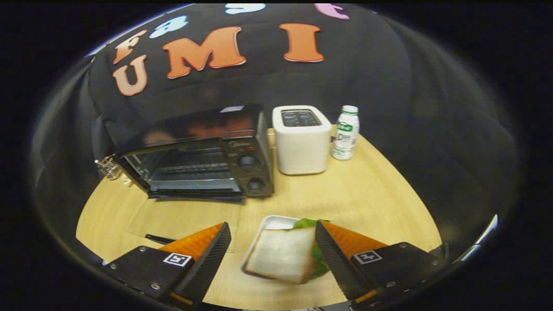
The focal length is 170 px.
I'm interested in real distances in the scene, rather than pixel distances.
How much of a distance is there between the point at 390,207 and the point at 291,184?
25.1 cm

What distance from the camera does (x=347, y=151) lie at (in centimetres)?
43.5

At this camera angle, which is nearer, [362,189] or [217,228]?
[217,228]

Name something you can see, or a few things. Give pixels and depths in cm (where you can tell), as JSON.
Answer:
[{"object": "white pop-up toaster", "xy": [301, 140], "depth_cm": 34.1}, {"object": "small white tray", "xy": [274, 222], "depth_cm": 29.7}, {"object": "black toaster oven", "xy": [197, 152]}, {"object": "small white bottle", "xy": [346, 132], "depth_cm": 40.4}, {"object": "light wooden table", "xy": [361, 201], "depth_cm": 33.1}]

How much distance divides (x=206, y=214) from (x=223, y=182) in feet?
0.309

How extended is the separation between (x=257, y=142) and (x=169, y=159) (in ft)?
1.189

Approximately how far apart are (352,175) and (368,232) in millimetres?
180

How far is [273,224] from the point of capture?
295 millimetres

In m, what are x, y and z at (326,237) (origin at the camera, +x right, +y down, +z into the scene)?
(0.039, 0.072, 0.111)

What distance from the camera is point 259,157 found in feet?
0.876

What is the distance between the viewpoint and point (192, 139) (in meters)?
0.251

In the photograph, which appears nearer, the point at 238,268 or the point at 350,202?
the point at 238,268

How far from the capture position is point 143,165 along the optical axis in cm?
34.4

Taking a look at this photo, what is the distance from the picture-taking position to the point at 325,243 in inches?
4.32

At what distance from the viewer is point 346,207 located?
1.059 ft

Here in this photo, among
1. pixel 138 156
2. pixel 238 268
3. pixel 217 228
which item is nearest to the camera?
pixel 217 228

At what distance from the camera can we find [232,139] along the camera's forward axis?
9.58 inches

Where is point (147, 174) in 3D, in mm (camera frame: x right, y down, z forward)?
(-351, 52, 359)
